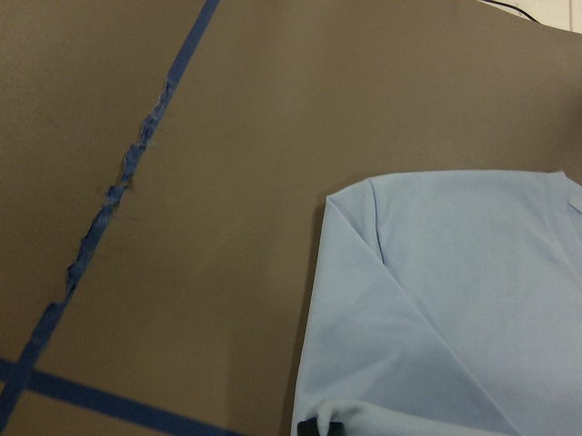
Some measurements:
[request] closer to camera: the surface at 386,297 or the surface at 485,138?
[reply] surface at 386,297
